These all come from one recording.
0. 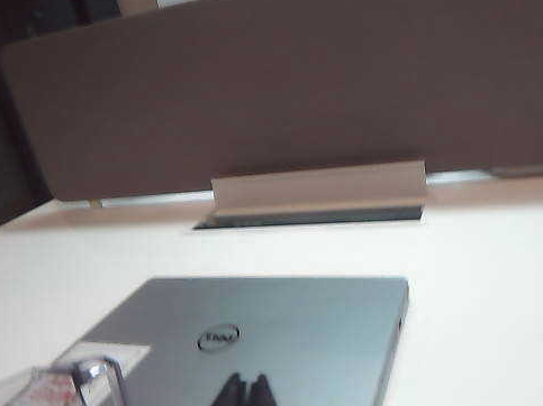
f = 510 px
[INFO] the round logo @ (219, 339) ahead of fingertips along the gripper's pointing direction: 10.9 in
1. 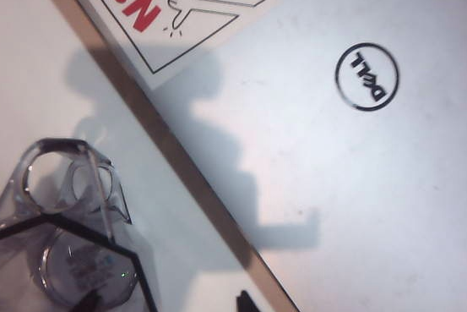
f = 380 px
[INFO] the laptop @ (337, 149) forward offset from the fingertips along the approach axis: 5.3 in
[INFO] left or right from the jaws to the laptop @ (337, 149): right
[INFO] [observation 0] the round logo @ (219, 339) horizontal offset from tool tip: 2.8 in left
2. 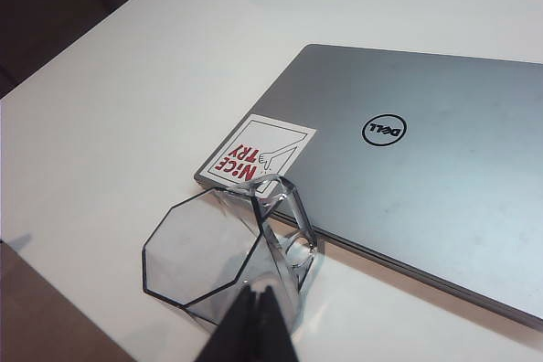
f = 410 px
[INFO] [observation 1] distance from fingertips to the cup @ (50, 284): 6.2 in
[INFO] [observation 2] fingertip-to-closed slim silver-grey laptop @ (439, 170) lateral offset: 4.6 in right
